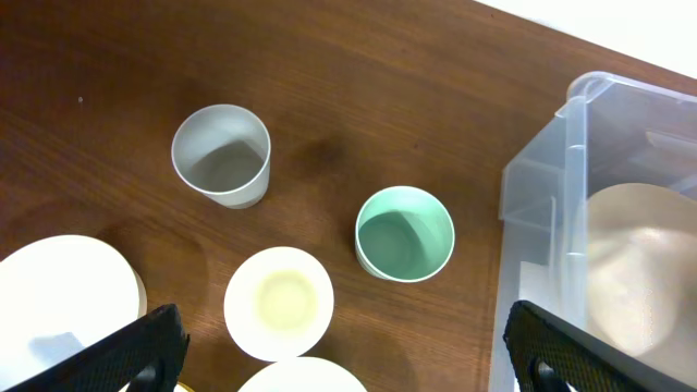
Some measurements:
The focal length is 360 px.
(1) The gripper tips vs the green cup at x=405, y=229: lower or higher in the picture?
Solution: Lower
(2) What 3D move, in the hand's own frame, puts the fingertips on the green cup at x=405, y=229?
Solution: 0.055 m right / 0.110 m down / 0.229 m forward
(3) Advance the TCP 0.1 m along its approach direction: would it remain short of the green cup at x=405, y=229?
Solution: Yes
